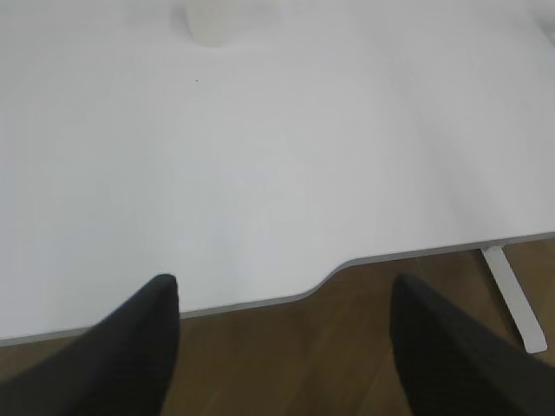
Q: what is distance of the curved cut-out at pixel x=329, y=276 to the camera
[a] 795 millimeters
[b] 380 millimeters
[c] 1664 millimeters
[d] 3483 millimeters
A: [b]
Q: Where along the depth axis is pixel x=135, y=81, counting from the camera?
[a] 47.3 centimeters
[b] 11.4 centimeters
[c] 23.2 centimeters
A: [a]
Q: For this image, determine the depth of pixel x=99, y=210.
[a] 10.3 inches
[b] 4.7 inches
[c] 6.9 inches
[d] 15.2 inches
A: [d]
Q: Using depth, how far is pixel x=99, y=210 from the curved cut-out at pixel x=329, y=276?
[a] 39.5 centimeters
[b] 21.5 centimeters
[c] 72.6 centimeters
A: [b]
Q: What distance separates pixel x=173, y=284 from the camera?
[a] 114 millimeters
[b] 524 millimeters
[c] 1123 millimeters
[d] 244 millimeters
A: [a]
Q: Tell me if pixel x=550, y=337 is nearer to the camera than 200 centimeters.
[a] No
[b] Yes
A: [b]
